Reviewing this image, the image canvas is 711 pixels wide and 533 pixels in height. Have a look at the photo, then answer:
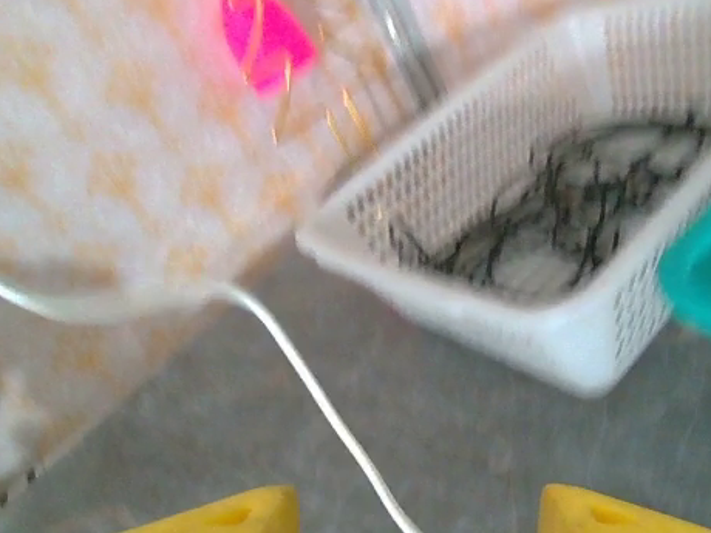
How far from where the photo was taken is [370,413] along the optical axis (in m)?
0.41

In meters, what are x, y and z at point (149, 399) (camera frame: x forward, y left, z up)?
(0.580, 0.191, -0.124)

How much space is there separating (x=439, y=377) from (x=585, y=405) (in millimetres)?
106

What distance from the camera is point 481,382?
385mm

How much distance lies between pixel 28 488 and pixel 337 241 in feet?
1.21

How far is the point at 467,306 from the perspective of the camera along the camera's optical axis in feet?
0.91

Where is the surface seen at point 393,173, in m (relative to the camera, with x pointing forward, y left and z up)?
(0.477, -0.030, 0.073)

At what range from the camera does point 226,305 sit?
0.65 m

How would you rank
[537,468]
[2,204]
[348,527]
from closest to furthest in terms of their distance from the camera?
[537,468], [348,527], [2,204]

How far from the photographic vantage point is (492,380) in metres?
0.38

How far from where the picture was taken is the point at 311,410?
44.8 cm

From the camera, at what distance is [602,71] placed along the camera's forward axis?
53.2 centimetres

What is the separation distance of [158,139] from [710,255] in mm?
579

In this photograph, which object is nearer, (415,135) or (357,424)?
(357,424)

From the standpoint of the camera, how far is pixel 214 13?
0.68 metres

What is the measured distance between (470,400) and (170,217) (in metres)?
0.44

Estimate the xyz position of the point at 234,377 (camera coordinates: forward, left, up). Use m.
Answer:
(0.536, 0.104, -0.097)

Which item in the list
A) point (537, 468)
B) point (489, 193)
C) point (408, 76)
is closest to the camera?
point (537, 468)

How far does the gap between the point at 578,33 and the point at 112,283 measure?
53.1cm

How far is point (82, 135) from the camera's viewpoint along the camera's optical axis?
2.081ft

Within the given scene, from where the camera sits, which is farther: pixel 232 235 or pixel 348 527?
pixel 232 235

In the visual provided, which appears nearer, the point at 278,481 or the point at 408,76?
the point at 278,481

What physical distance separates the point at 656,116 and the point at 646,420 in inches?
12.24
